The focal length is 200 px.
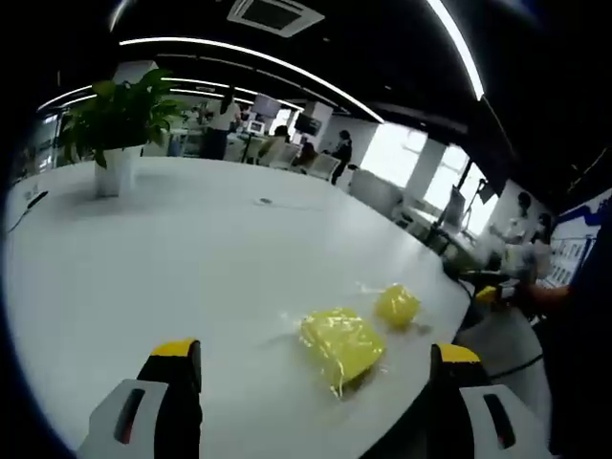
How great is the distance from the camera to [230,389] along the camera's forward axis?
0.143m

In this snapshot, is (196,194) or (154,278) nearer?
(154,278)

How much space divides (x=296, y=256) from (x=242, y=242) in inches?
4.27

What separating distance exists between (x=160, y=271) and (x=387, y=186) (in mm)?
1708

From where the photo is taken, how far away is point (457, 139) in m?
3.081

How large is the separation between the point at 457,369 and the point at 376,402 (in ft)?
0.548

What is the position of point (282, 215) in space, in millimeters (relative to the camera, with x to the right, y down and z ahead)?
(-91, -87, 539)

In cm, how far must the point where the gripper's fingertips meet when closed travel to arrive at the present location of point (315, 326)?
9.0

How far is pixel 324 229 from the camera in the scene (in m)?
0.565

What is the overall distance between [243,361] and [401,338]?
244 mm

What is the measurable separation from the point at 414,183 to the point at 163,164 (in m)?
4.812

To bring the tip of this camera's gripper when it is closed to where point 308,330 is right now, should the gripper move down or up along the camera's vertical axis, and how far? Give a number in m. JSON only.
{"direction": "down", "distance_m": 0.039}

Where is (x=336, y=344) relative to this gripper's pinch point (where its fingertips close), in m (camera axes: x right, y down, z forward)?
(0.024, 0.051, 0.071)

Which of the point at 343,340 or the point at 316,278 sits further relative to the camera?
the point at 316,278

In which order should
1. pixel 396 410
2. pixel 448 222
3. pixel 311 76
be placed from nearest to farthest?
1. pixel 396 410
2. pixel 448 222
3. pixel 311 76

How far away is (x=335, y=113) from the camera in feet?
17.677

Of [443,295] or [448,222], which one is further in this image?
[448,222]

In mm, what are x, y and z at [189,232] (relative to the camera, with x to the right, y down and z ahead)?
(-233, -28, 320)

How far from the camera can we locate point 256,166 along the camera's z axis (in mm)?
1002

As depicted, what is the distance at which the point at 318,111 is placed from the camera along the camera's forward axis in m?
4.976

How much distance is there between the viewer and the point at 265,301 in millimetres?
263

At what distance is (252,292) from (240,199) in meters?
0.356

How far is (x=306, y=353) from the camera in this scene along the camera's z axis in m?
0.215

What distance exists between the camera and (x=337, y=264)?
1.386ft

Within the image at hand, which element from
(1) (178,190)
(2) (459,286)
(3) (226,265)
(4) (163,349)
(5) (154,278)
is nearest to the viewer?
(4) (163,349)

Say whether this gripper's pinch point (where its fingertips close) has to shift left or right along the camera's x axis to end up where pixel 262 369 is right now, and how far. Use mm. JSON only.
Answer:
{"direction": "left", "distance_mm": 53}

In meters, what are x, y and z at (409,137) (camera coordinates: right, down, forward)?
(2.349, -2.777, 4.136)
